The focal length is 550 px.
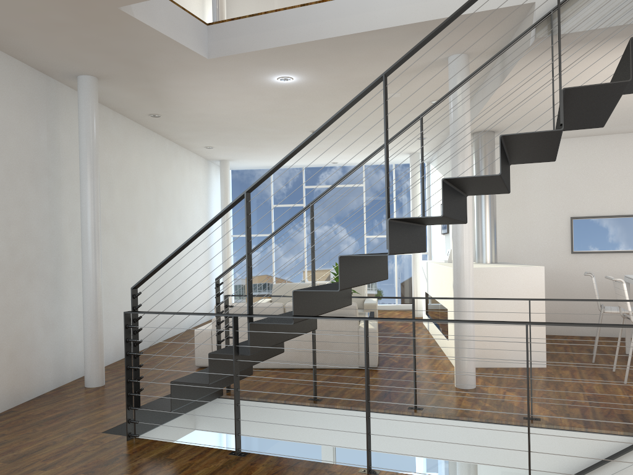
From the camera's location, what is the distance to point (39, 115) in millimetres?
4086

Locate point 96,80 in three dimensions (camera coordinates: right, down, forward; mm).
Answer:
(-1717, -1338, 4270)

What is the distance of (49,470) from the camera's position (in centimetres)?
261

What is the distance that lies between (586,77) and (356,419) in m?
2.86

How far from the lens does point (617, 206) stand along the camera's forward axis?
5926 mm

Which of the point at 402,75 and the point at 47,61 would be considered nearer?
the point at 47,61

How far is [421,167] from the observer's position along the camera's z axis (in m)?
3.31

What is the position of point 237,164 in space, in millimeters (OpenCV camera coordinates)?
(-1253, -1393, 8715)

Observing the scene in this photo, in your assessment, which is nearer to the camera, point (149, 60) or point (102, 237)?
point (149, 60)

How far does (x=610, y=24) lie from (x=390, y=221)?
171 cm

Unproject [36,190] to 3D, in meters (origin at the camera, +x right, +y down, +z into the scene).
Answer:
(-2.06, -0.45, 4.03)

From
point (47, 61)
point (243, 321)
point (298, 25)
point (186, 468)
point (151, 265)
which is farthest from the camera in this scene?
point (151, 265)

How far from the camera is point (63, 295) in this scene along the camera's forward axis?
4.35m

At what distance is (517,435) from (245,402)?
180 cm

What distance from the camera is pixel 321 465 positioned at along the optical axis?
103 inches

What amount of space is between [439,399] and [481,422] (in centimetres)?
45

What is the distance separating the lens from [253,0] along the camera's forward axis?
3.86 metres

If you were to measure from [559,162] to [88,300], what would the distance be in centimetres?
506

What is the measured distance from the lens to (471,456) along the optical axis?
10.8ft

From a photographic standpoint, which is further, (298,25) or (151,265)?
(151,265)

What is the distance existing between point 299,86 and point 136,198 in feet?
7.36

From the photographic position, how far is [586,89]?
88.7 inches

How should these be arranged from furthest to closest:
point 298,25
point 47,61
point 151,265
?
point 151,265 → point 47,61 → point 298,25
